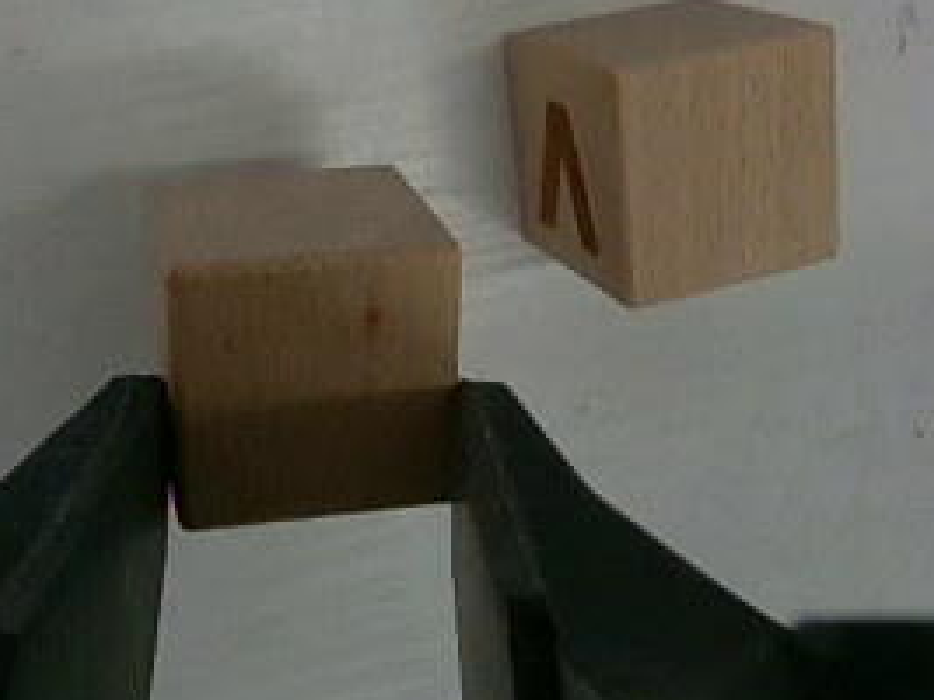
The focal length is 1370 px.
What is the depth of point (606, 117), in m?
0.160
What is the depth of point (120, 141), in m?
0.168
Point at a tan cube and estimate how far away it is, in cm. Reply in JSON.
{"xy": [673, 120], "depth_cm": 16.0}
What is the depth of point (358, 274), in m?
0.134
